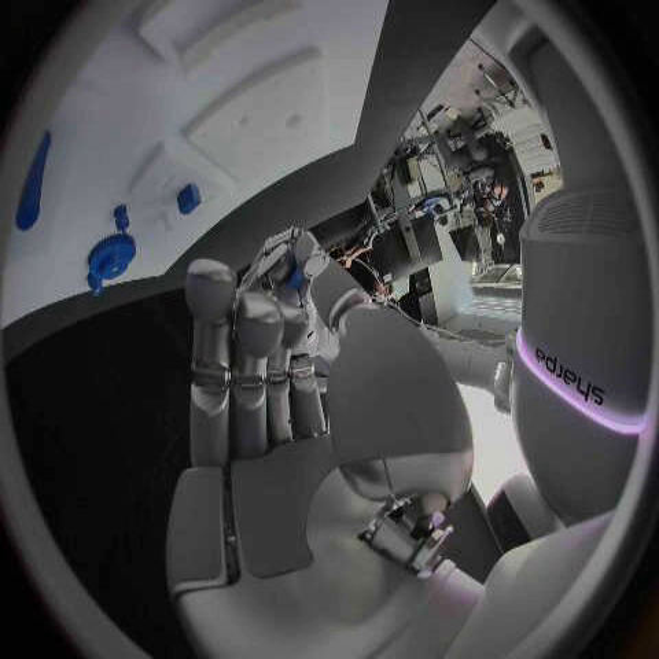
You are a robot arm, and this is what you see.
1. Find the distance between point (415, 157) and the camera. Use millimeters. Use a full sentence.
Point (415, 157) has a depth from the camera of 937 millimeters.
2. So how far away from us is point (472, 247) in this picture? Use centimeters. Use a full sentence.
The camera is separated from point (472, 247) by 165.6 centimeters.
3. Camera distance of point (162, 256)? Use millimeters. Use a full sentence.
The range from the camera to point (162, 256) is 207 millimeters.
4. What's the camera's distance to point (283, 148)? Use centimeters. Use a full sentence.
Point (283, 148) appears at a camera distance of 15.8 centimeters.
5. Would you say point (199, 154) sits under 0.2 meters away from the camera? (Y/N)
Y
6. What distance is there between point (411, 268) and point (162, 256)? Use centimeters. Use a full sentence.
Point (411, 268) and point (162, 256) are 128.2 centimeters apart.
